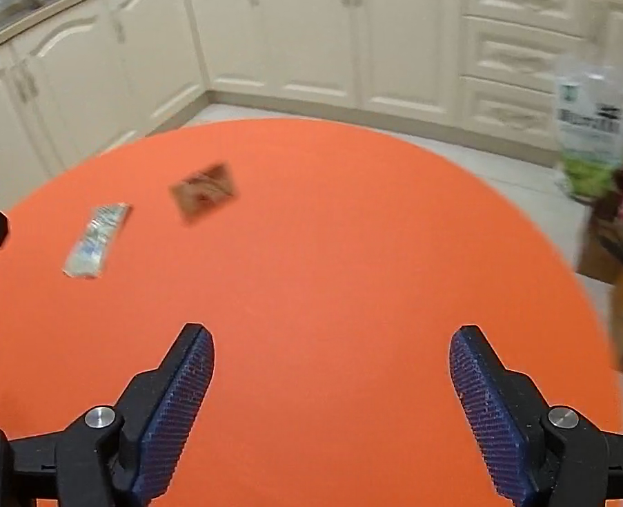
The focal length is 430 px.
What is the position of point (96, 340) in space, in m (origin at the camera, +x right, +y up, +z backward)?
(-0.145, -0.061, -0.259)

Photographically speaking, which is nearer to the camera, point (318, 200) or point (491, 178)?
point (318, 200)

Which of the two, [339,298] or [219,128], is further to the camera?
[219,128]

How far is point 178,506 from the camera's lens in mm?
181

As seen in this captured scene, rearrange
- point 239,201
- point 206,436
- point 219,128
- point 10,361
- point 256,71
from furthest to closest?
point 256,71 > point 219,128 > point 239,201 > point 10,361 > point 206,436

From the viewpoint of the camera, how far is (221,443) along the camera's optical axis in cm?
20.4

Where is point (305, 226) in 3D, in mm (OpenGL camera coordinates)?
(-4, 19, -311)

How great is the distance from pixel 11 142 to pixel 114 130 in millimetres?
497

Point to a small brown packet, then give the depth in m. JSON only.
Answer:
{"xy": [203, 190], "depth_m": 0.353}

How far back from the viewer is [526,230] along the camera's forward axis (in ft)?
0.923

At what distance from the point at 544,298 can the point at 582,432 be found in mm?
194

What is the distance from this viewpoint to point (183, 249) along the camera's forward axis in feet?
1.013

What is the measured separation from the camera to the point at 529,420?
0.248 feet

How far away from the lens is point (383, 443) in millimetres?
196

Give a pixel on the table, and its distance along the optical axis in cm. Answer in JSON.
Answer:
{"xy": [333, 470], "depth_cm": 18.9}

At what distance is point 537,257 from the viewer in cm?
26.4

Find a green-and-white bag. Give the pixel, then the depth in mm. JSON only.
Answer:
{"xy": [595, 132], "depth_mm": 1097}

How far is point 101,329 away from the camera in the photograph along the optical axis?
265 millimetres

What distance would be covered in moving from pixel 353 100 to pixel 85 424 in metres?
1.753

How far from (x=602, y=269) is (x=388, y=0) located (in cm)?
113.7
